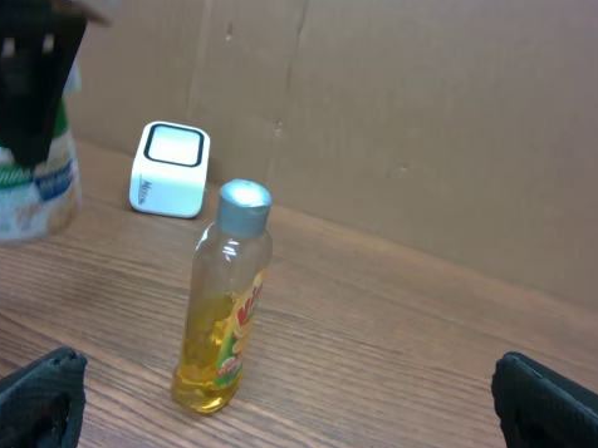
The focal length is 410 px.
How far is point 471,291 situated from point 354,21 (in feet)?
1.292

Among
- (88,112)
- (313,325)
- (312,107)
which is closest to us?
(313,325)

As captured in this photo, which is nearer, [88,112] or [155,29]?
[155,29]

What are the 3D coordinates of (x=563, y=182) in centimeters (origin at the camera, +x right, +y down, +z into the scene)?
(36.0, -5.7, 55.1)

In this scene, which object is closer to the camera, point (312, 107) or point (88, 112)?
point (312, 107)

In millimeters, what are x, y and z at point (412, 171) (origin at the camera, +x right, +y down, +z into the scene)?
(164, -76, 589)

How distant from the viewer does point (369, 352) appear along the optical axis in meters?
0.391

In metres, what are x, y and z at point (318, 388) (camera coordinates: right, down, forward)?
(0.016, 0.135, 0.336)

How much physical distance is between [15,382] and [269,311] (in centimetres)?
34.0

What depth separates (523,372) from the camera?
8.4 cm

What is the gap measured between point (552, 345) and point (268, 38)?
0.537 metres

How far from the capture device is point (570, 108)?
0.515 m

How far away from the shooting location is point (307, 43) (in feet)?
1.823

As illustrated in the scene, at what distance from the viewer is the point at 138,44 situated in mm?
609

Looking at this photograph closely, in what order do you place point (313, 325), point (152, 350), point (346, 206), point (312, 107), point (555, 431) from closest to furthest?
point (555, 431)
point (152, 350)
point (313, 325)
point (312, 107)
point (346, 206)

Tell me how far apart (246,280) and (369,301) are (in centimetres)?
25.3

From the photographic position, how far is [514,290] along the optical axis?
592mm

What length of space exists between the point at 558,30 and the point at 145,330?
569mm

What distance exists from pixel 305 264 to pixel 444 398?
217mm

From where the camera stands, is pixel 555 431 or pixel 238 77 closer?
pixel 555 431

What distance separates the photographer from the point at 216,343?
0.261m

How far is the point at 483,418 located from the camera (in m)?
0.350

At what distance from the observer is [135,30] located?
604mm
